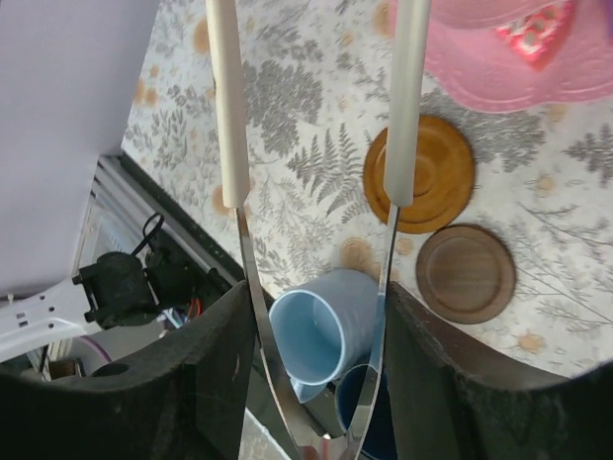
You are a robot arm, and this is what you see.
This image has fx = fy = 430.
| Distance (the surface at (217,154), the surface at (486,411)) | 55.5 cm |
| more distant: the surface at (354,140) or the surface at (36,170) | The surface at (36,170) |
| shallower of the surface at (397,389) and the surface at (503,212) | The surface at (397,389) |
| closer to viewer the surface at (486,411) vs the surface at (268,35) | The surface at (486,411) |
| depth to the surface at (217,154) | 57.4 cm |
